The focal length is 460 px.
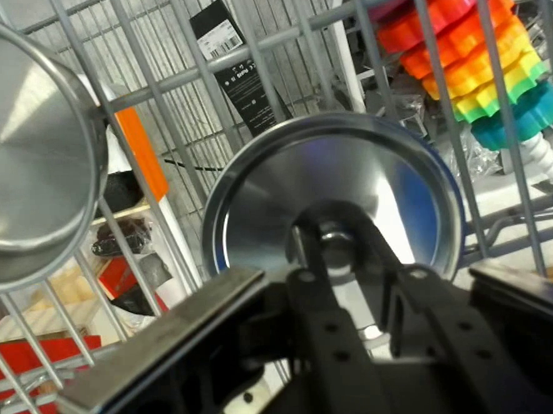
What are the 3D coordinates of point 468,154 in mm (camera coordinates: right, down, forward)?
(256, -71, 624)

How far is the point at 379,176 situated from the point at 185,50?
63.2 cm

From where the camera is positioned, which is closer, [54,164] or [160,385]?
[160,385]

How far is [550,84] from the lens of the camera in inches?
20.97

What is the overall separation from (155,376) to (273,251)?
104 mm

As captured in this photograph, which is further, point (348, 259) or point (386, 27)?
point (386, 27)

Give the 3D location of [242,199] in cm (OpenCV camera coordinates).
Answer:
(-1.4, -0.3, 18.7)

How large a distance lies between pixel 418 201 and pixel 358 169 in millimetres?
27

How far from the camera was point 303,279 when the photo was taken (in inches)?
5.08

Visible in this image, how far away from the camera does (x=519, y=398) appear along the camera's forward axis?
0.078 m

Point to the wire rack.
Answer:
[185, 78]

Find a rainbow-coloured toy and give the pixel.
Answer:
(479, 59)

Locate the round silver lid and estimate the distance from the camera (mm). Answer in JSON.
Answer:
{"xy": [265, 192], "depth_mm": 186}

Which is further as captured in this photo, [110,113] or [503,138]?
[503,138]

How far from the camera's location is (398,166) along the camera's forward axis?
0.602 ft

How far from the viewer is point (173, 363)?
0.096 meters

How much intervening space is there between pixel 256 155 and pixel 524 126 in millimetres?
457

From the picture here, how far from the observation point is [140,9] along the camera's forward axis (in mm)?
719

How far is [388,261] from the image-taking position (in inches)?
5.59

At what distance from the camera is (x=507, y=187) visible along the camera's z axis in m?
0.672
